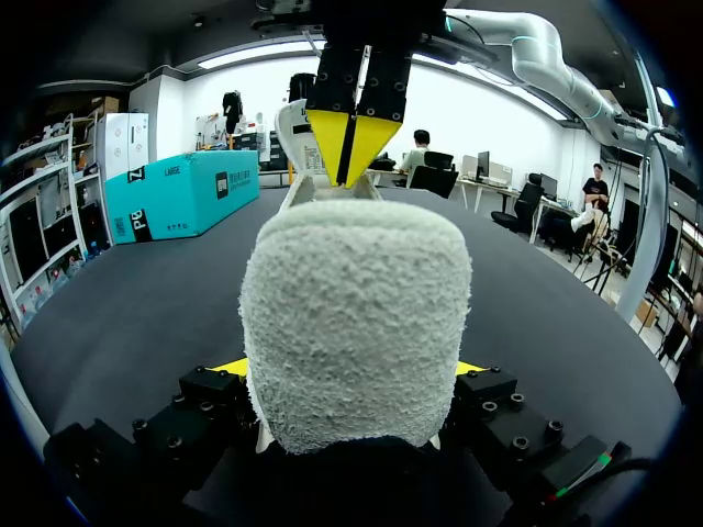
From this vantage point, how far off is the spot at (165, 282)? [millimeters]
221
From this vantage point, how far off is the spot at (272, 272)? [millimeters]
45
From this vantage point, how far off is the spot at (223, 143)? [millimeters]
2553
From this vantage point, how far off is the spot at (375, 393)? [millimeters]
49
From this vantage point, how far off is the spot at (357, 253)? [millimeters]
42
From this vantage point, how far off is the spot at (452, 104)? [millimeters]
2529
